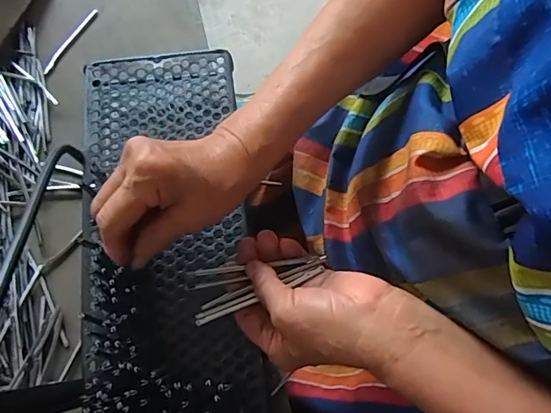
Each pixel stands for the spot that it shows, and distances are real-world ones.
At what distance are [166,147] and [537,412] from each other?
27.1 cm

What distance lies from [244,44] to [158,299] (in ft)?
3.074

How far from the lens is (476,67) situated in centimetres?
23.3

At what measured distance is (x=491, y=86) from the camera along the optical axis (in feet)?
0.754

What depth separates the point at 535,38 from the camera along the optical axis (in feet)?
0.666

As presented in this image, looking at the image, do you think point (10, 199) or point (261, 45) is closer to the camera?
point (10, 199)

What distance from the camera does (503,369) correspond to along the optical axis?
0.917 feet

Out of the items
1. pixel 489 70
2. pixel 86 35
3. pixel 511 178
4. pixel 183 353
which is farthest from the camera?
pixel 86 35

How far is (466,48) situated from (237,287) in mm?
227

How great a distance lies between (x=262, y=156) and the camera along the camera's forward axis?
0.323 m

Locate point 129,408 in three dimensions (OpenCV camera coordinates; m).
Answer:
(-0.099, 0.137, 0.309)

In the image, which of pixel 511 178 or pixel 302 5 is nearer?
pixel 511 178

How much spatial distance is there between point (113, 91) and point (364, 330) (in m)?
0.328

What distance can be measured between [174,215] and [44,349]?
0.771ft

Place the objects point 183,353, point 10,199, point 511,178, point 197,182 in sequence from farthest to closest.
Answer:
point 10,199, point 183,353, point 197,182, point 511,178

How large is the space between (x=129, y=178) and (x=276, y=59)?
96.3 cm

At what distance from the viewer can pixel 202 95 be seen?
439 mm

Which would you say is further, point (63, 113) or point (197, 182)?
point (63, 113)

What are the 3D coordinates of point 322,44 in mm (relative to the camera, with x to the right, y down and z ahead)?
(35, -120, 333)

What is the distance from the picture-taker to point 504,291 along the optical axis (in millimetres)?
274

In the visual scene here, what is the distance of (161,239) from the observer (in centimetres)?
31.4

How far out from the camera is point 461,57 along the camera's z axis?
24.2 centimetres

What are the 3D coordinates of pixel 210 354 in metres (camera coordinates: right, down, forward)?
(-0.052, 0.119, 0.365)
